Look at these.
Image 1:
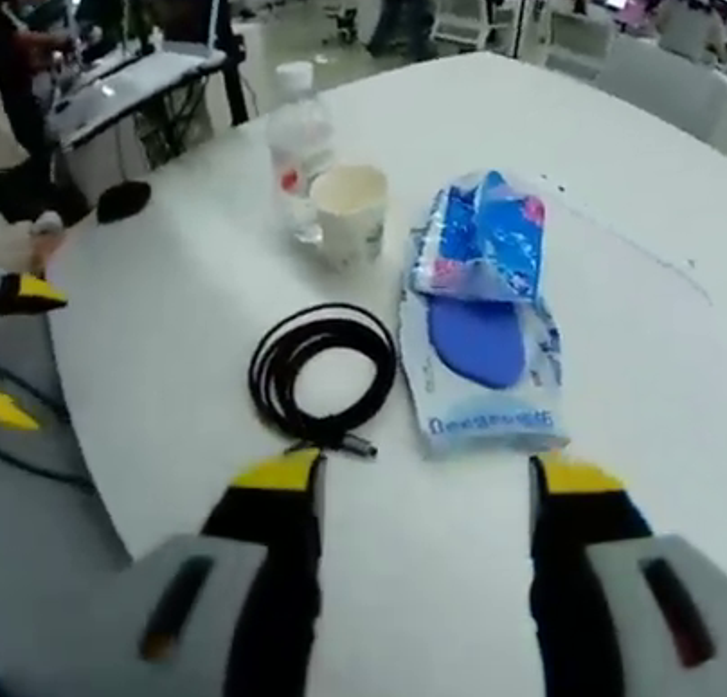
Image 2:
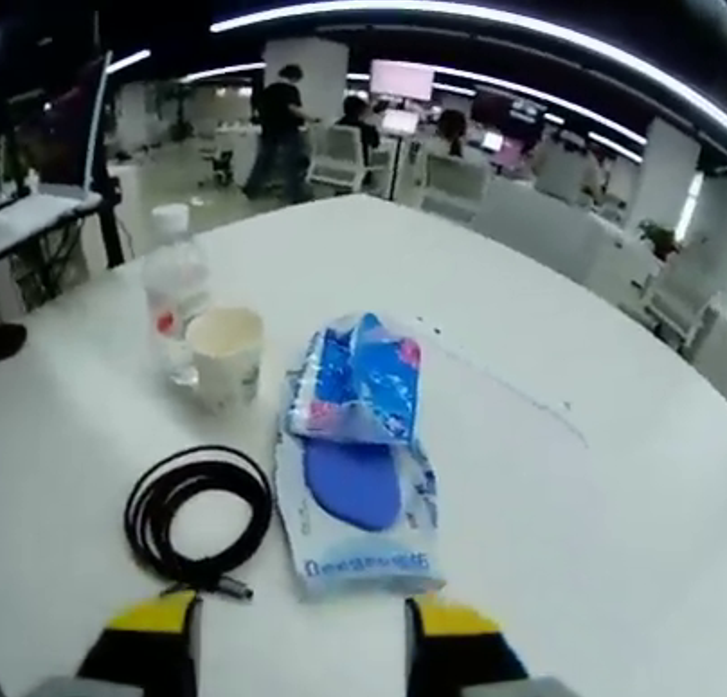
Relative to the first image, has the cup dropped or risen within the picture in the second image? dropped
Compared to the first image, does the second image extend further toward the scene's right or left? right
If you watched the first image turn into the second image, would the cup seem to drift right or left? left
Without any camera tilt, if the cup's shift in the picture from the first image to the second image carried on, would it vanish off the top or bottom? bottom
